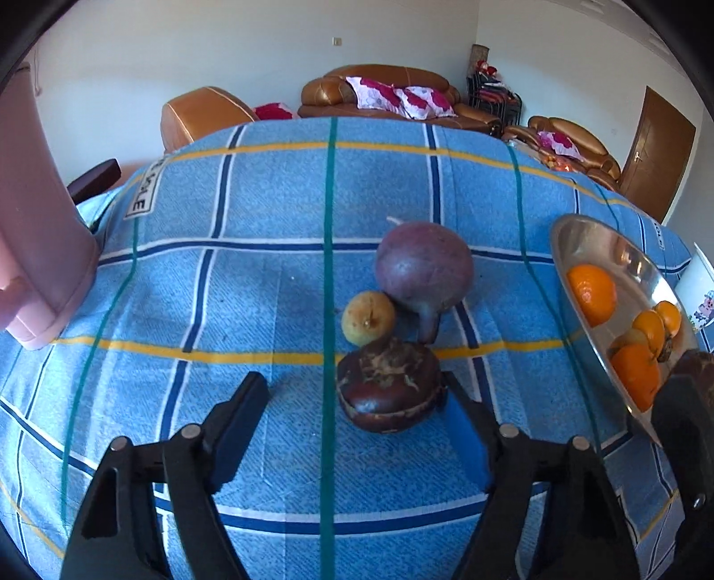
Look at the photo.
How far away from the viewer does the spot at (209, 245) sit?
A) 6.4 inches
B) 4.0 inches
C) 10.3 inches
A) 6.4 inches
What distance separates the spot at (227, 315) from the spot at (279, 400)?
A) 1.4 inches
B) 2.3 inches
B) 2.3 inches
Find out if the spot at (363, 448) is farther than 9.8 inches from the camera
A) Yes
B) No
B) No
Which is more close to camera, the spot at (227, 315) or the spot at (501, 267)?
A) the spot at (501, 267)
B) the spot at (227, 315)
B) the spot at (227, 315)
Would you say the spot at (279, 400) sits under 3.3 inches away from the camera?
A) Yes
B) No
B) No
